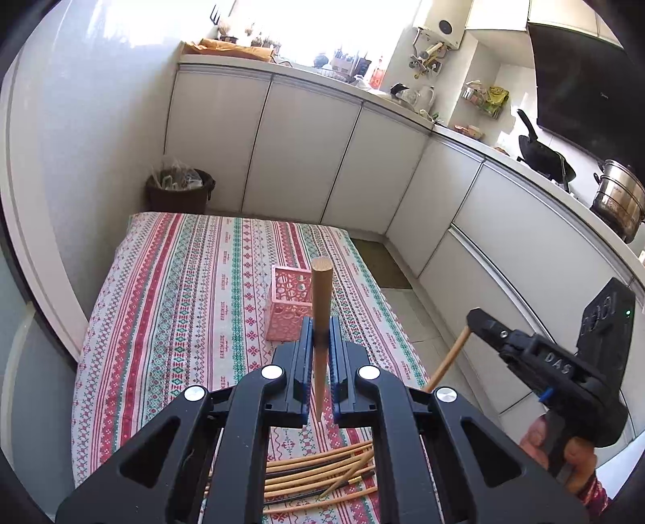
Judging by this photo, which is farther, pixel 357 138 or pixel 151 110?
pixel 357 138

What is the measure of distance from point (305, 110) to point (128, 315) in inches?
37.13

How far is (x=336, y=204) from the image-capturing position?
1212 mm

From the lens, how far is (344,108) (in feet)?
2.962

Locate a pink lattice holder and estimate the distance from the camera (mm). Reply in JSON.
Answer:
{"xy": [287, 308], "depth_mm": 341}

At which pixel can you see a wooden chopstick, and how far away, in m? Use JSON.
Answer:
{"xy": [320, 306], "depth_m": 0.099}

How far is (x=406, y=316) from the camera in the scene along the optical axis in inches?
40.32

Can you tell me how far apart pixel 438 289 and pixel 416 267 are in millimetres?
180

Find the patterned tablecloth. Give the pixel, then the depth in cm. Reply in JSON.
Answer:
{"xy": [181, 306], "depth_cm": 37.1}

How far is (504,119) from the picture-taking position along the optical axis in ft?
3.456

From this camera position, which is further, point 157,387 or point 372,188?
point 372,188

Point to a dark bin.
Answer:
(179, 189)

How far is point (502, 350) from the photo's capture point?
0.118m

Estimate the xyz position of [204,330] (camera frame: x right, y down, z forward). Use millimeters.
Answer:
(-187, 106, 353)

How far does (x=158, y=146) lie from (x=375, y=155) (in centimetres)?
95.4

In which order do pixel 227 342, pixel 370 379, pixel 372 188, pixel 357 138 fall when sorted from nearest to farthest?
1. pixel 370 379
2. pixel 227 342
3. pixel 357 138
4. pixel 372 188

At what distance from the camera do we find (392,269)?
1.289 meters

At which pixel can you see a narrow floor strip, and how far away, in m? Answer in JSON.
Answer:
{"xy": [407, 306], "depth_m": 1.080}

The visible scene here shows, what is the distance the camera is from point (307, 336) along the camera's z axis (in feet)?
0.334

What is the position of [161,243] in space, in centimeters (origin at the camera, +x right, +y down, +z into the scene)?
(-35.0, -4.4, 46.0)

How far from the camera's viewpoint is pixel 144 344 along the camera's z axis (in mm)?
290

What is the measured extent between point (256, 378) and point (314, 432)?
0.288 meters
